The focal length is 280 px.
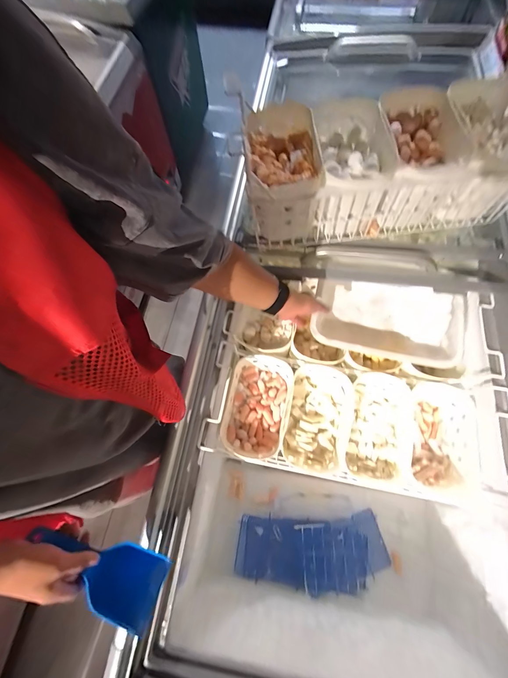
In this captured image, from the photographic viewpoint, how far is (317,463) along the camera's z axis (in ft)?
2.40

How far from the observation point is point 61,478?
0.34 m

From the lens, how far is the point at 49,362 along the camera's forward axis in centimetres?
24.6

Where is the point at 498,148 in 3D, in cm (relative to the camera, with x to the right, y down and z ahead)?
(63.0, -49.1, 71.5)

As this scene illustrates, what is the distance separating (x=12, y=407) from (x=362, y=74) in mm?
2179

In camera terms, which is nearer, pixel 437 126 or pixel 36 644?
pixel 437 126

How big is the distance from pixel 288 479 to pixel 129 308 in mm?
762

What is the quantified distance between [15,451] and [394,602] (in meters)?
0.99

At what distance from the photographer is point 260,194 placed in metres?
0.58

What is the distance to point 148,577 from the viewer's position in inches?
17.83

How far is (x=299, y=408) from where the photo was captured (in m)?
0.79

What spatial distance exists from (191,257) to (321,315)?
535 millimetres

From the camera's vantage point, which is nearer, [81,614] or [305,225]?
[305,225]

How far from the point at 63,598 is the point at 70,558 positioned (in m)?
0.06

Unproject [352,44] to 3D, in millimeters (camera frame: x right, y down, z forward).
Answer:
(540, -1621, 1530)

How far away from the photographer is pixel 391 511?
0.84 m

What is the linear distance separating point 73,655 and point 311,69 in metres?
3.29

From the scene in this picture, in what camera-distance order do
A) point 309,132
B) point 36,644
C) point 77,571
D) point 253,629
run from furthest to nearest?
point 36,644
point 309,132
point 253,629
point 77,571

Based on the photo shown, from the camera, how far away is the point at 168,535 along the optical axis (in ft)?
1.72

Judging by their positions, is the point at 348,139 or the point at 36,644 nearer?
the point at 348,139

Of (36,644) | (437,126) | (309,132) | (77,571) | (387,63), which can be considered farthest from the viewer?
(387,63)

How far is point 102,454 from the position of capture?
395mm

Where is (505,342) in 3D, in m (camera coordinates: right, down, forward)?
(0.611, 0.009, 0.675)
